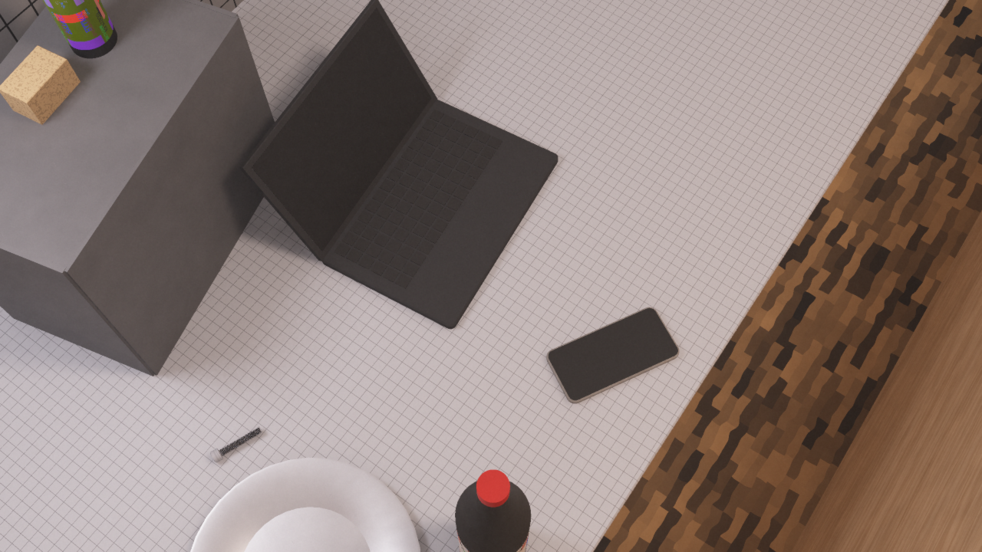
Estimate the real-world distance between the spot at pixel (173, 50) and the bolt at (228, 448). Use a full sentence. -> Going straight from the spot at pixel (173, 50) to the bolt at (228, 448) covers 18.5 inches.
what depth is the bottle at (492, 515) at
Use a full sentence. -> Looking through the camera, the bottle at (492, 515) is about 36.0 inches away.
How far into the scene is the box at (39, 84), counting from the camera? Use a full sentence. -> The z-distance from the camera to the box at (39, 84) is 40.6 inches.
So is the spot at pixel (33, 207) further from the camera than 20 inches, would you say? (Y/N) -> Y
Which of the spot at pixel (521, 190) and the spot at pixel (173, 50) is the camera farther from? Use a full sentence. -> Ranking the spot at pixel (521, 190) and the spot at pixel (173, 50) by depth, the farther comes out as the spot at pixel (521, 190).
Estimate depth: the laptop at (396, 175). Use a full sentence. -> The image puts the laptop at (396, 175) at a depth of 53.5 inches.
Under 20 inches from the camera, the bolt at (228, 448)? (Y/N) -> N
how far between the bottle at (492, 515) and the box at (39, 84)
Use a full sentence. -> The box at (39, 84) lies at a distance from the bottle at (492, 515) of about 25.5 inches.
